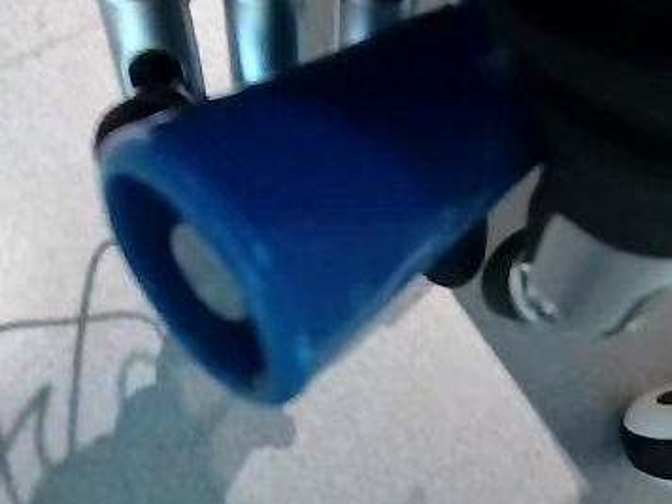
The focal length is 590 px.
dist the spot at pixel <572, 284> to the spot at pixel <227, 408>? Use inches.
Roughly 12.1 inches in a straight line.

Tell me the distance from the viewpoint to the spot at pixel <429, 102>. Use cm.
That's 8.4 centimetres.

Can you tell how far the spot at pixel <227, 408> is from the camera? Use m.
Depth: 0.366 metres.

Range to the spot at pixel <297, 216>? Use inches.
Estimated at 2.8 inches.

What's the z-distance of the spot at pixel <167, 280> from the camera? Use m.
Estimated at 0.092 metres.

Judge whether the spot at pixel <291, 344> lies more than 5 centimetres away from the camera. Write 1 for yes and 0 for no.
1

